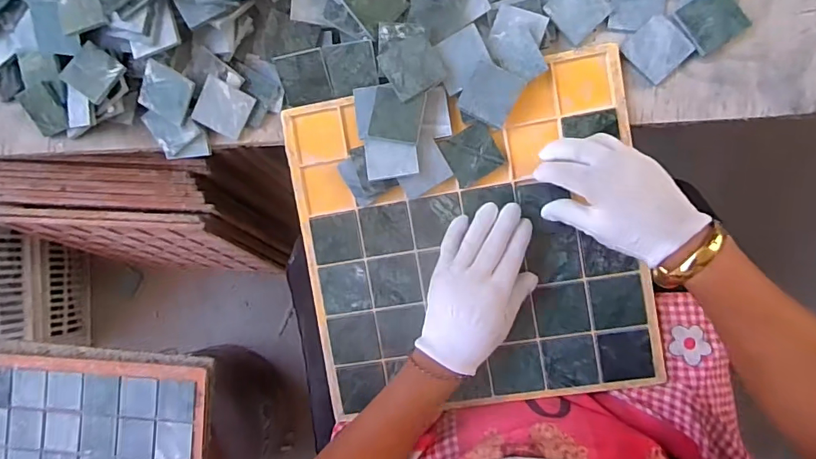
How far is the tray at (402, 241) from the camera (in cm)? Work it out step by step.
Edge pixels: (293, 191), (632, 142)
Real size ≈ 33.9 cm
Apparent size = √((632 - 293)² + (191 - 142)²) = 343 px
Focal length ≈ 470 px
Distance from the camera = focal length · real size / apparent size = 470 · 33.9 / 343 = 46.5 cm
